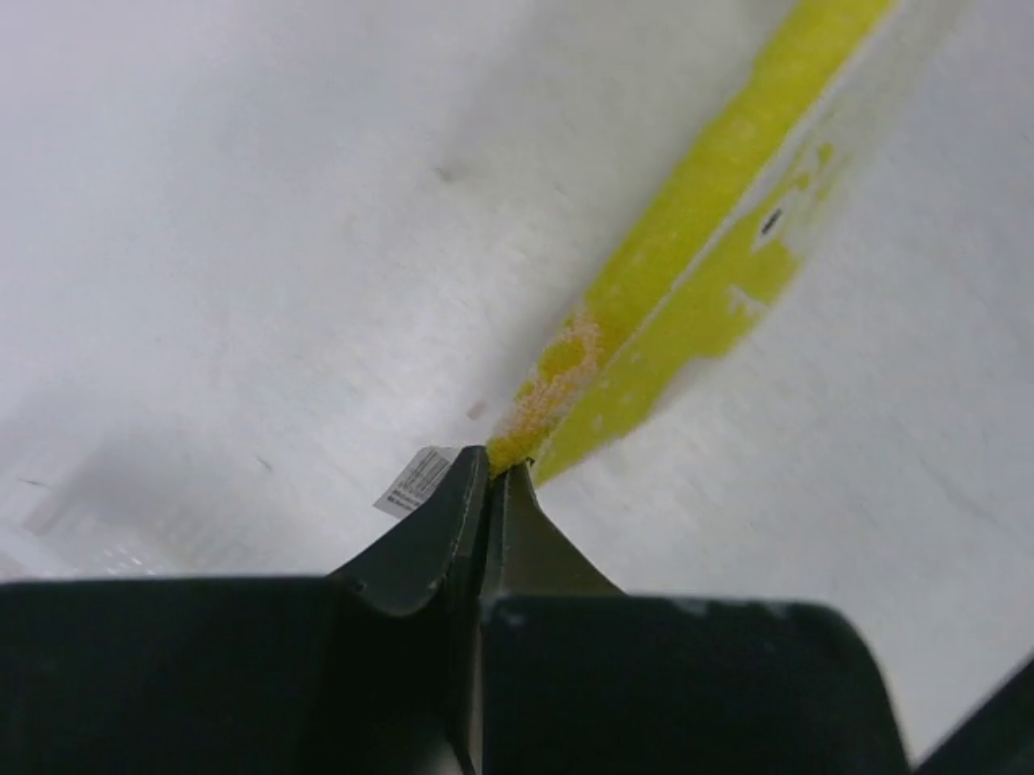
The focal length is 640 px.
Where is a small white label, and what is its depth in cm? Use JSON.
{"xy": [416, 480], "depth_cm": 36.0}
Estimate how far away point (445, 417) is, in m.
0.355
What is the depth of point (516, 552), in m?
0.086
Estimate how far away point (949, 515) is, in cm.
36.3
